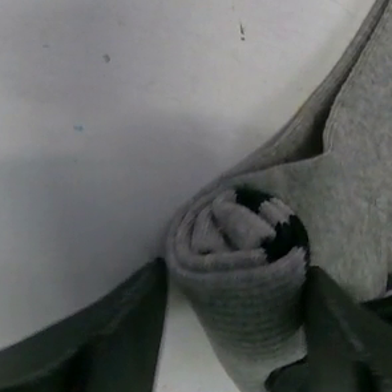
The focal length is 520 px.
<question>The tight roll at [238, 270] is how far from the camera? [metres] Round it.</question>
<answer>0.13 m</answer>
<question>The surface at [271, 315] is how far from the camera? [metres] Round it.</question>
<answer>0.14 m</answer>
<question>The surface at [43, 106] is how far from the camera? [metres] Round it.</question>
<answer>0.12 m</answer>
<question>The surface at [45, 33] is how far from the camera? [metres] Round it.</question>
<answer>0.11 m</answer>
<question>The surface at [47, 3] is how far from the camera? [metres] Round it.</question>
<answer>0.11 m</answer>
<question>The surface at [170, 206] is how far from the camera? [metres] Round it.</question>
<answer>0.15 m</answer>
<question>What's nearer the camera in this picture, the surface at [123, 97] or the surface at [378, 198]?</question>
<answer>the surface at [123, 97]</answer>
